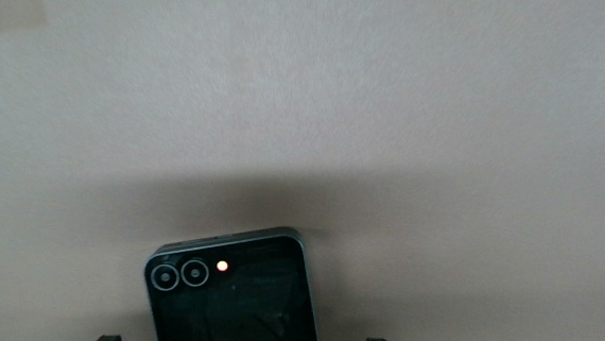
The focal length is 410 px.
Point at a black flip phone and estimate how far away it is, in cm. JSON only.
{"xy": [230, 299], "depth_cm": 17.1}
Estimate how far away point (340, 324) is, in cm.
19.5
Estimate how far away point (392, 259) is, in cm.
19.1
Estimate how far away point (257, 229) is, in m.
0.186
